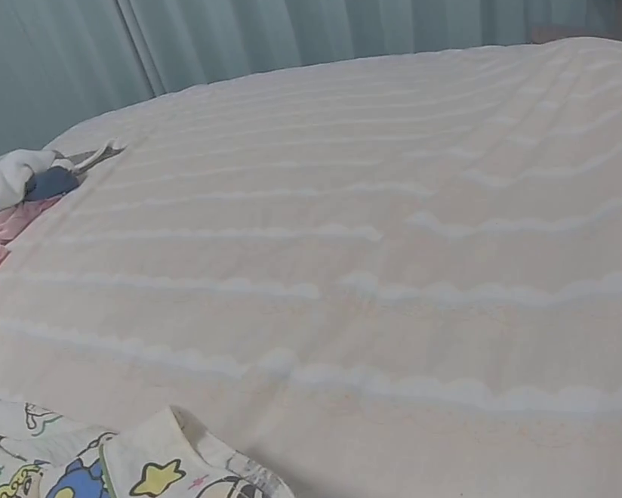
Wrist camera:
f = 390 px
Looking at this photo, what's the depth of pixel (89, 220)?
approximately 21.2 inches
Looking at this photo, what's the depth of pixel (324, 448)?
approximately 7.1 inches
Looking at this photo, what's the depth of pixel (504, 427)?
approximately 6.5 inches
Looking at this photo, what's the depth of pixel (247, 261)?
approximately 13.5 inches
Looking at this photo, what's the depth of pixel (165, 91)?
approximately 64.1 inches
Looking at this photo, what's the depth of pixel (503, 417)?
approximately 6.6 inches
